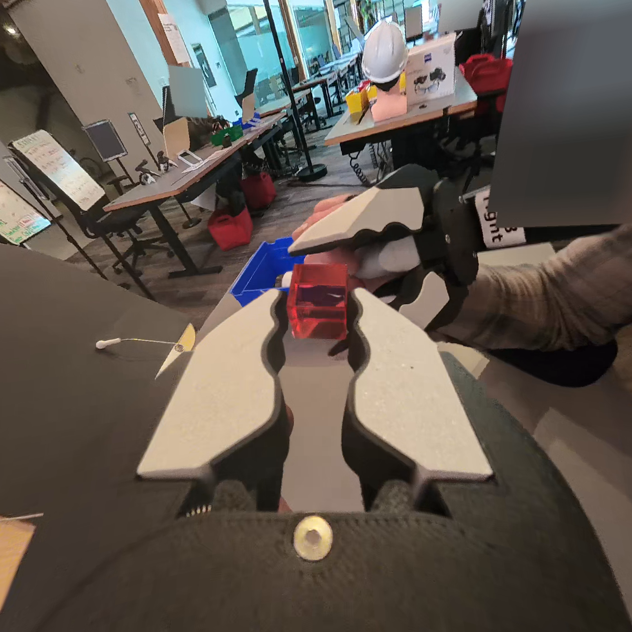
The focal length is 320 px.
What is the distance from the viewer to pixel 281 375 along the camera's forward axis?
579 mm

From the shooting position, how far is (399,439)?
0.068m

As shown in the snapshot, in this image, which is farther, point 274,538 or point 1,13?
point 1,13

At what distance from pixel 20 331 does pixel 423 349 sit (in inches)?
18.11

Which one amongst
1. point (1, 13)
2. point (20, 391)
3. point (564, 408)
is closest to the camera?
point (20, 391)

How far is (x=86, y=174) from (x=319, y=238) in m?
1.888

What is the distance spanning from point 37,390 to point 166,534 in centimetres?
39.3

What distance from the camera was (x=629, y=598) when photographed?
0.268 m

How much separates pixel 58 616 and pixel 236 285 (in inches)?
25.56

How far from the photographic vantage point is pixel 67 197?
1.378 meters

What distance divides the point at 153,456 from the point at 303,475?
0.409m

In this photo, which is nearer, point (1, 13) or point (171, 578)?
point (171, 578)

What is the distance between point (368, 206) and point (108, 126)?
3.898 metres

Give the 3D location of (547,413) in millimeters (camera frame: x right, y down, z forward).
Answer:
(293, 123, 398)

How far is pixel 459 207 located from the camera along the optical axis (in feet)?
0.726

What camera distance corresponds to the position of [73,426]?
323 millimetres

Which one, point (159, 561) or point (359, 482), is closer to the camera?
point (159, 561)

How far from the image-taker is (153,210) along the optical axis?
2423mm

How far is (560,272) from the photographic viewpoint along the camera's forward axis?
38.0cm

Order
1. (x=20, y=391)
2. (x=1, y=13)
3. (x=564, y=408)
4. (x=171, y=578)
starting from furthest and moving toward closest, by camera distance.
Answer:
(x=1, y=13) > (x=564, y=408) > (x=20, y=391) > (x=171, y=578)

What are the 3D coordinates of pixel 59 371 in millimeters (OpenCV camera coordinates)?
(-287, 62, 353)

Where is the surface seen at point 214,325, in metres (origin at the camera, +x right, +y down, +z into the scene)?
(-0.245, 0.021, 0.763)

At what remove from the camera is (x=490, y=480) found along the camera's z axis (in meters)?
0.061
